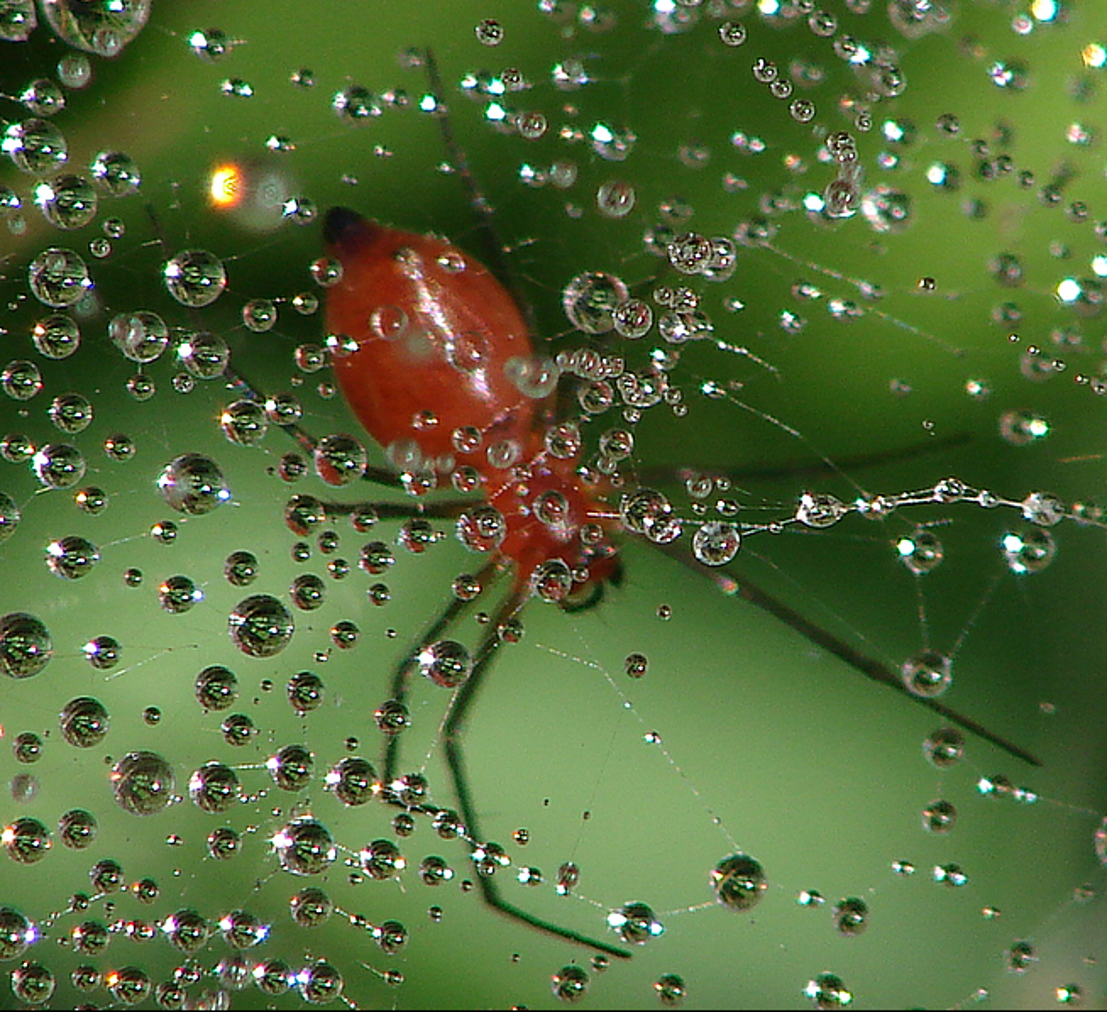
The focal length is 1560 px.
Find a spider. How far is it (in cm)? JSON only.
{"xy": [496, 452], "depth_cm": 1.8}
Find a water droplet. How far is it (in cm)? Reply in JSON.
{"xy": [143, 782], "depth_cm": 1.7}
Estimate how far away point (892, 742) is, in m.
0.02
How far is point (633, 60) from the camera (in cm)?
1.9
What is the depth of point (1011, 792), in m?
0.02
